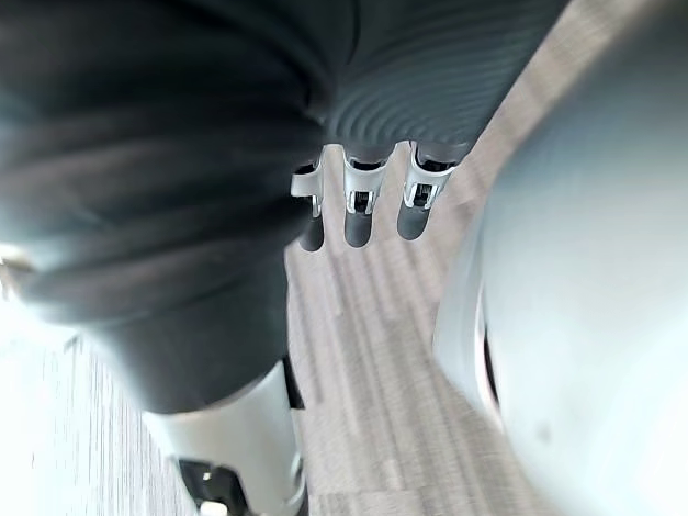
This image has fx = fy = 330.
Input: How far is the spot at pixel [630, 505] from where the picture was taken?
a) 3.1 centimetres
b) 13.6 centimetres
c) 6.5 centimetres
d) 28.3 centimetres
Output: c)
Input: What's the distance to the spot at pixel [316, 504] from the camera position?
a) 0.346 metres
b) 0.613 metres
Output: b)
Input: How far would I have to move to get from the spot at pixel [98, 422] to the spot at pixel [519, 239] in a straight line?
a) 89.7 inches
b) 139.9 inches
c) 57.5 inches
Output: c)
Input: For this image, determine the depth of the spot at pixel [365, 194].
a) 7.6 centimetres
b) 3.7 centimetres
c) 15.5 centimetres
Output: c)
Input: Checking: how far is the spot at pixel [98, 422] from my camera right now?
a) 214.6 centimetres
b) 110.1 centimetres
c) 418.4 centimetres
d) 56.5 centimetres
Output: b)
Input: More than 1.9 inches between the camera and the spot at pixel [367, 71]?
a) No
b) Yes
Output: b)
